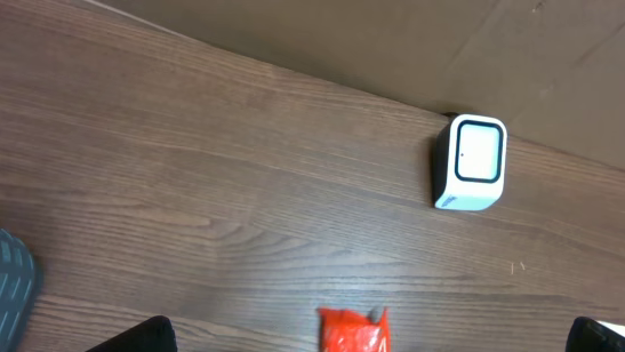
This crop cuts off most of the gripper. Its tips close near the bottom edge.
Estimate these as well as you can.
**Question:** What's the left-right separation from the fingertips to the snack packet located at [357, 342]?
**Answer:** Left 12 mm.

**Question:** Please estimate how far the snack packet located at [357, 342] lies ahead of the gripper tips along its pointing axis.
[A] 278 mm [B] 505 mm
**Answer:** A

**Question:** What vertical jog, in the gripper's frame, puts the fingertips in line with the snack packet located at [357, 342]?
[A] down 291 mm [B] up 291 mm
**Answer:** A

